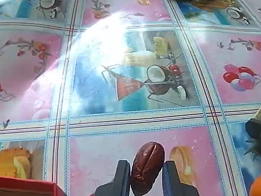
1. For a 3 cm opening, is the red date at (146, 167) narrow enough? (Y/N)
Y
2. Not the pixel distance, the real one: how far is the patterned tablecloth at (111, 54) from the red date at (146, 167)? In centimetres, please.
Approx. 16.8 cm
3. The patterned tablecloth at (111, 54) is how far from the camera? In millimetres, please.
Approx. 246 mm
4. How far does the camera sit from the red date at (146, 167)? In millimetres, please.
Approx. 117 mm
